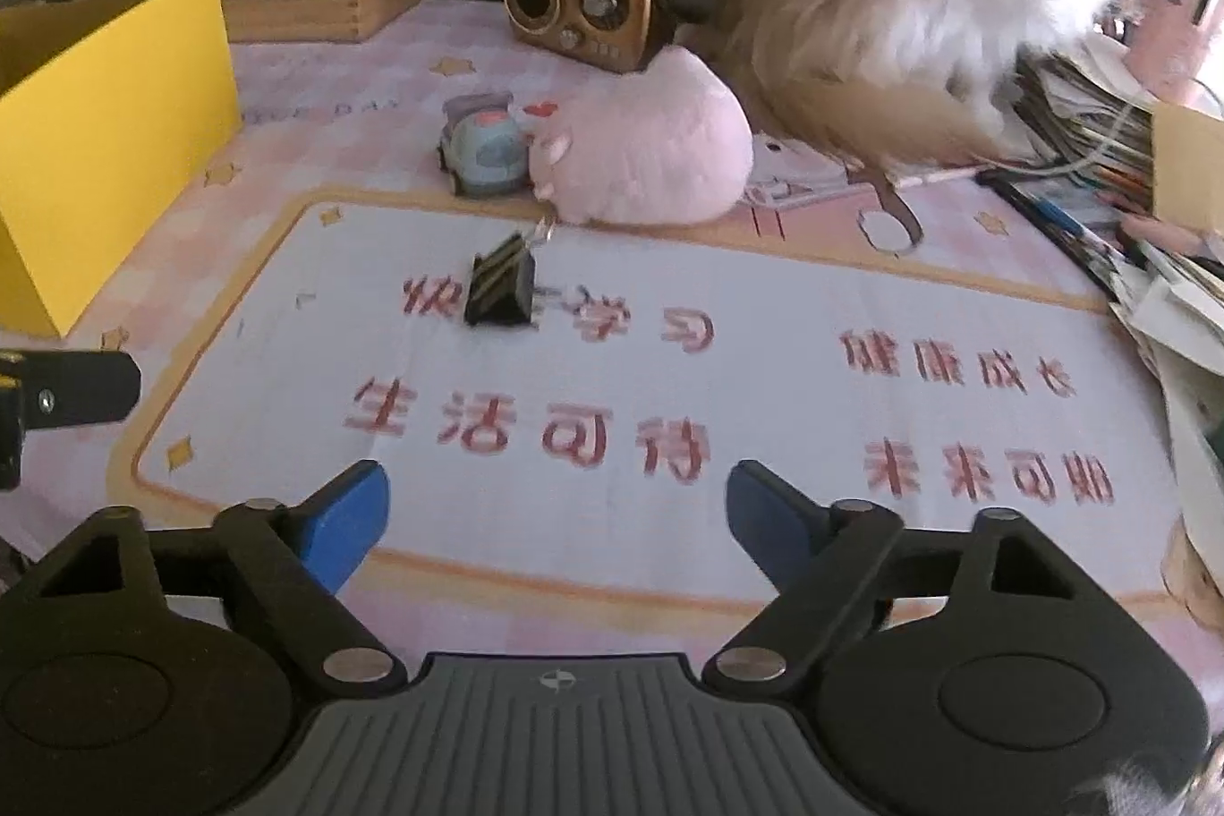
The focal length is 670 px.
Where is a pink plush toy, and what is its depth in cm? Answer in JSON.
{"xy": [650, 157], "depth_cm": 29.2}
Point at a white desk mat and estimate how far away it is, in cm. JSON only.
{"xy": [668, 398], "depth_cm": 25.3}
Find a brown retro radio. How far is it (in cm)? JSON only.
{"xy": [588, 4], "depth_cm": 45.2}
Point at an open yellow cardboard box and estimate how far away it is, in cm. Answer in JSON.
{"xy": [42, 165], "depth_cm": 23.0}
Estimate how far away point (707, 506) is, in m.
0.22
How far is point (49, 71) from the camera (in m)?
0.22
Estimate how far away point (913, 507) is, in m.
0.22
